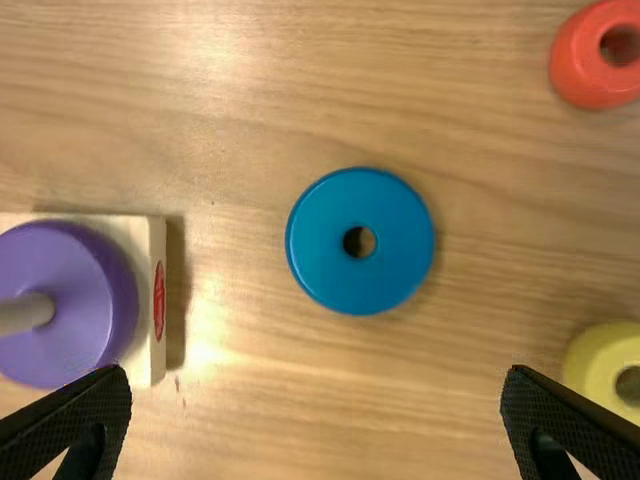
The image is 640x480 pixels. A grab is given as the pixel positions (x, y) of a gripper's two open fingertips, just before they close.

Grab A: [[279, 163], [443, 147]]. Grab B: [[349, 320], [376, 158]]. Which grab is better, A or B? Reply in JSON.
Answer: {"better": "B", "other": "slips"}

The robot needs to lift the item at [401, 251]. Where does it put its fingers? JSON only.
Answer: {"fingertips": [[269, 240], [452, 241]]}

